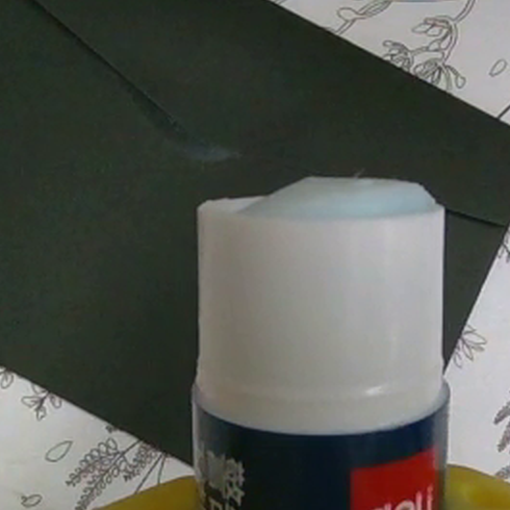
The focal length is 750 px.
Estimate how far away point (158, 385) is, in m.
0.192
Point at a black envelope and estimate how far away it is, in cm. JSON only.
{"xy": [79, 87], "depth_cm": 20.6}
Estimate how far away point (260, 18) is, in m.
0.218
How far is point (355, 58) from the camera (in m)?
0.219
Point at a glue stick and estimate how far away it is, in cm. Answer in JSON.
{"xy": [320, 391], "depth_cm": 6.3}
